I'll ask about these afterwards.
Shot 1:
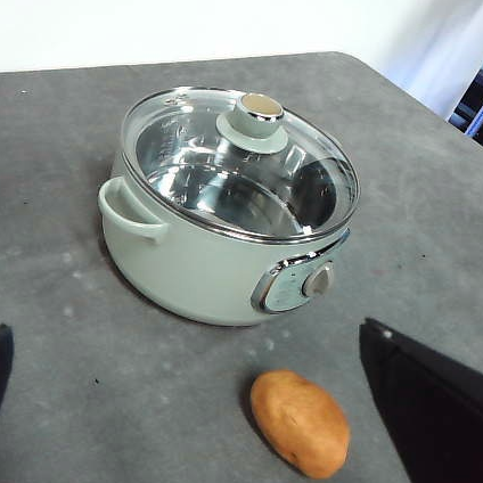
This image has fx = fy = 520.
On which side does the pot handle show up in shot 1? left
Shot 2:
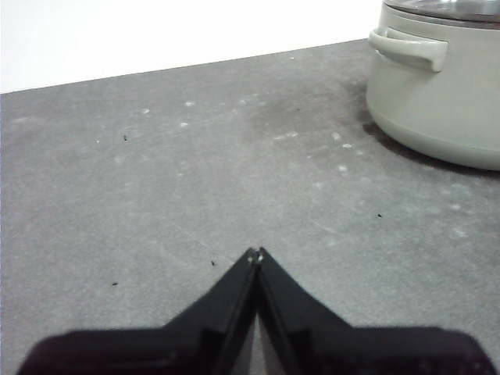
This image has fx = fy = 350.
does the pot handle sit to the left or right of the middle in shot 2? right
